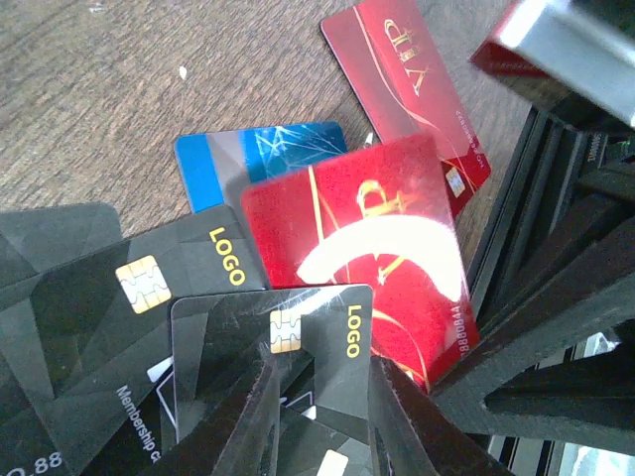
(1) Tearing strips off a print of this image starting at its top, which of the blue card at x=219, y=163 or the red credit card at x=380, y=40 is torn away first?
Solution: the red credit card
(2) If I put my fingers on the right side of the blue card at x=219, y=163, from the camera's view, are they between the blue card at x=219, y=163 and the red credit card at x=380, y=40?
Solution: yes
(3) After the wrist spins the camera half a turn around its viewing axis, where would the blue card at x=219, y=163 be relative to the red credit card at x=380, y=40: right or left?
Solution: right
